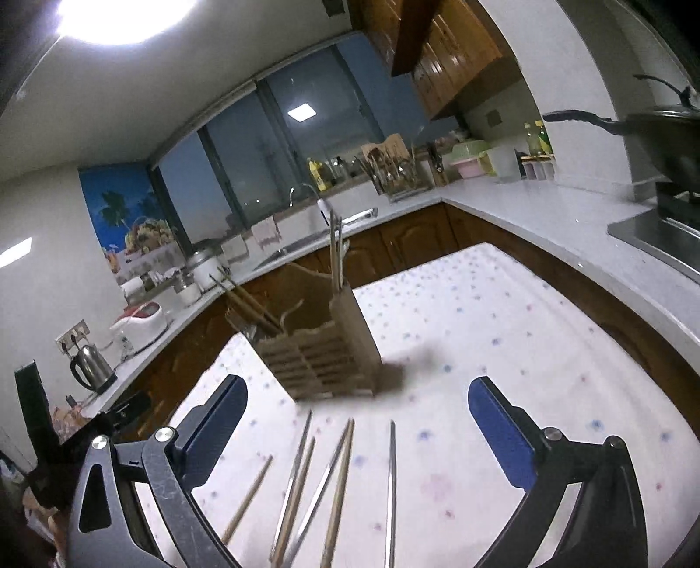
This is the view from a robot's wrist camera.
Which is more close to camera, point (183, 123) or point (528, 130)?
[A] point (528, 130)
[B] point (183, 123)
A
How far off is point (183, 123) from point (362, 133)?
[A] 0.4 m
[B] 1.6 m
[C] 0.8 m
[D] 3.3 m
B
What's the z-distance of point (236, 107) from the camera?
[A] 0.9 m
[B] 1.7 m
B
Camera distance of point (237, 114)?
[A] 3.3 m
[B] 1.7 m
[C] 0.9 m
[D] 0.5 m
B
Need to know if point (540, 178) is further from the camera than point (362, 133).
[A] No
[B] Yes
A
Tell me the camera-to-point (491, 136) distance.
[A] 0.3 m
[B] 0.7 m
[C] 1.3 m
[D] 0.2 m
C
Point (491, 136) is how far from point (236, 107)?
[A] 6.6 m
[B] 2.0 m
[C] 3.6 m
B
